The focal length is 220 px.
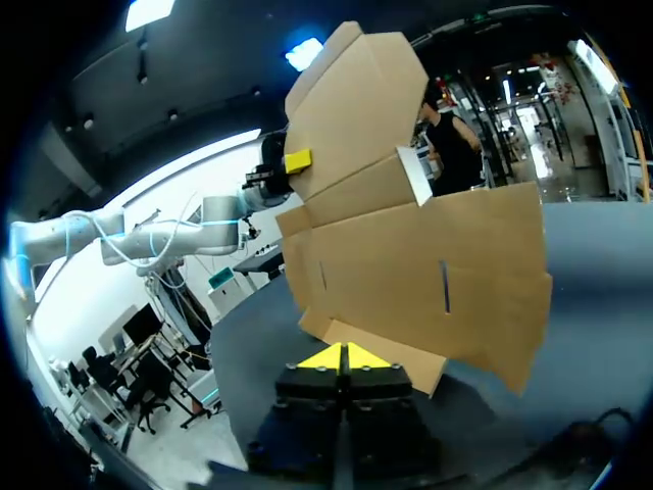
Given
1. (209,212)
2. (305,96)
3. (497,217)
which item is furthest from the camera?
(209,212)

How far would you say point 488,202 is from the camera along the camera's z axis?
0.092 m

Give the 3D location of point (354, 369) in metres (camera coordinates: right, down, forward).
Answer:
(0.006, 0.047, 0.085)

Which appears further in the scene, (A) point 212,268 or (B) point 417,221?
(A) point 212,268

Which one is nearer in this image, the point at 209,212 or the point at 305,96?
the point at 305,96

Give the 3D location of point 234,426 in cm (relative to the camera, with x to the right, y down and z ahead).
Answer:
(-14.2, 21.8, 19.4)

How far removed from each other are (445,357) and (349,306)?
0.133 meters

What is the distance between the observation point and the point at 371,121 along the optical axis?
0.493 feet

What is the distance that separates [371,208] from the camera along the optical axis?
0.182 m

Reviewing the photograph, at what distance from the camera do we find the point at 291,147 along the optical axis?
280 millimetres

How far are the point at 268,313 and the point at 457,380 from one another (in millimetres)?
452

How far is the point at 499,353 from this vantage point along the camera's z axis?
0.347 ft

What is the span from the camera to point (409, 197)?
14.4 centimetres

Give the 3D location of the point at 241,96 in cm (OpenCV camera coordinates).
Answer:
(-163.6, -270.3, 241.9)

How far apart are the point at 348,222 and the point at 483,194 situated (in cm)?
13.8

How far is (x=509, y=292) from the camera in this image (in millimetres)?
94

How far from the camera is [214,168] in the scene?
8.795 feet

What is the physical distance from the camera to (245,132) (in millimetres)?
2547

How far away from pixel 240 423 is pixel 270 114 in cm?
416.1

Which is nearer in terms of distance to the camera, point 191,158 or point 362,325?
point 362,325

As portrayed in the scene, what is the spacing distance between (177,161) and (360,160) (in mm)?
3181

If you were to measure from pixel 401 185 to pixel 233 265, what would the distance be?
3069mm

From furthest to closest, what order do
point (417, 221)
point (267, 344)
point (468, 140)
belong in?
point (468, 140) → point (267, 344) → point (417, 221)
